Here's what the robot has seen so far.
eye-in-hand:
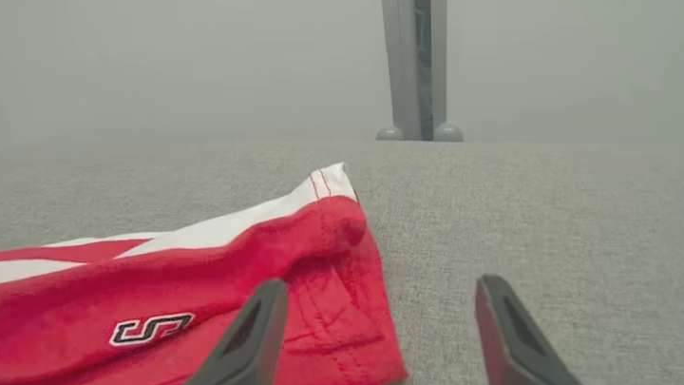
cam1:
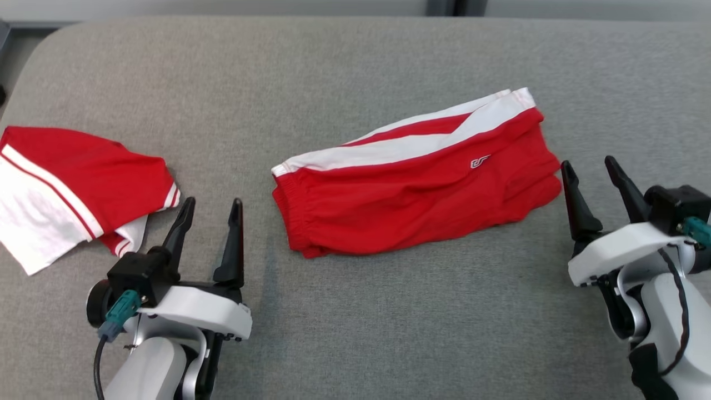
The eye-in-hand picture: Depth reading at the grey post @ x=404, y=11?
55.9 centimeters
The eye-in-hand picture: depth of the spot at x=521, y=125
59.0 centimeters
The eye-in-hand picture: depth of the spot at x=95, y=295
17.4 centimeters
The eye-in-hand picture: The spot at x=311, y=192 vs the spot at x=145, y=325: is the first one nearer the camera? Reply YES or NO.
NO
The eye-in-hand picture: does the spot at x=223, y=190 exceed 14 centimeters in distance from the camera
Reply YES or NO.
YES
